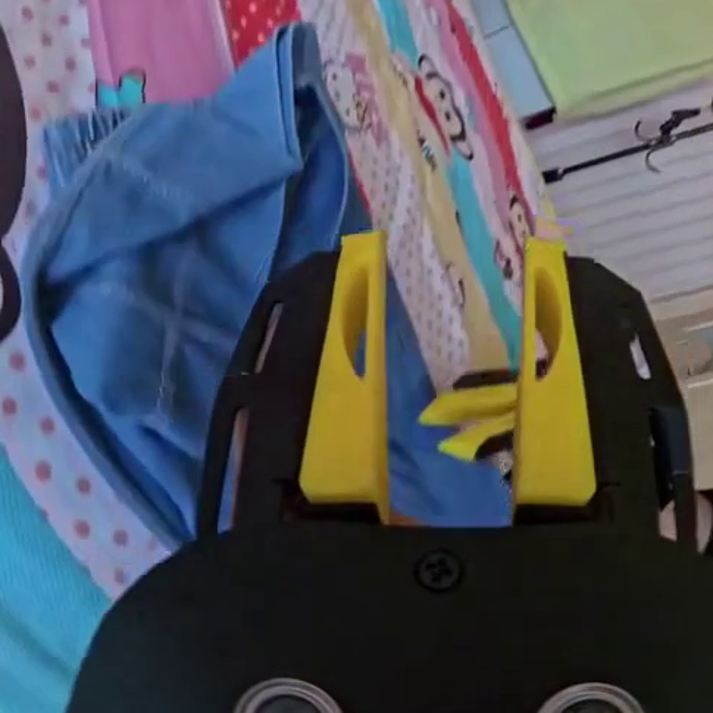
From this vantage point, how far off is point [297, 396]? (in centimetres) 8.5 cm
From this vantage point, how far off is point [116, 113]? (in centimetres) 16.1 cm
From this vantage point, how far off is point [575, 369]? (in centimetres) 7.6 cm
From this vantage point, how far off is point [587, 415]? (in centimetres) 7.0 cm
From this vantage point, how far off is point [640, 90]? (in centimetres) 115.4 cm
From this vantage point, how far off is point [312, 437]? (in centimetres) 7.9 cm
